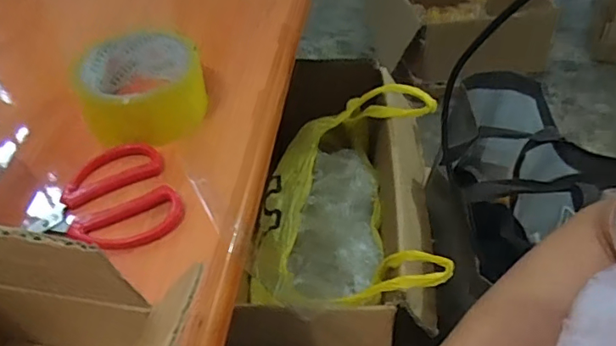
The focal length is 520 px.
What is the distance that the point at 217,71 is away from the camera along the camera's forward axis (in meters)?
0.468

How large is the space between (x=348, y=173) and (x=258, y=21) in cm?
22.2

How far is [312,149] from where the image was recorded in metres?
0.621

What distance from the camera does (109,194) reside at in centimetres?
36.8

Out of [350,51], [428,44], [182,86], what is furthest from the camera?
[350,51]

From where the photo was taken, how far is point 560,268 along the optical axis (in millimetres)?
346

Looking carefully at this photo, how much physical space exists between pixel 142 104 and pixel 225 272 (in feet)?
0.482

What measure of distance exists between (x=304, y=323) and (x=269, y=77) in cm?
22.6

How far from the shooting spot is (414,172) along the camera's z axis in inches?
24.82

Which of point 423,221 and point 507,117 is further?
point 507,117

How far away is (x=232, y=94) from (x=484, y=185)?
0.290m

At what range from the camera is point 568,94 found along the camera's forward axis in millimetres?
1423

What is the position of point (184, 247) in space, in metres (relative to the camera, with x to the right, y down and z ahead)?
(-0.080, 0.048, 0.338)

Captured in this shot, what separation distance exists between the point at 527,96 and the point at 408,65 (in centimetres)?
71.2

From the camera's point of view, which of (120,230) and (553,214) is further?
(553,214)

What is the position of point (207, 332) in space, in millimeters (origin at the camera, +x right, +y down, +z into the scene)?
(-58, 91, 298)

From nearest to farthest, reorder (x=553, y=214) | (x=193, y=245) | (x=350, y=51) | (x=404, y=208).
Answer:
(x=193, y=245)
(x=404, y=208)
(x=553, y=214)
(x=350, y=51)

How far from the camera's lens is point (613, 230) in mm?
319

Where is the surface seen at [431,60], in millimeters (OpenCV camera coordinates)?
(321, -293, 1357)

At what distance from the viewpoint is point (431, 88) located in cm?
143.1

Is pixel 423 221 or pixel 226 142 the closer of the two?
pixel 226 142

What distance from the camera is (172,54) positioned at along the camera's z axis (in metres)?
0.438

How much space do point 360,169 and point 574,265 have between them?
0.334 metres
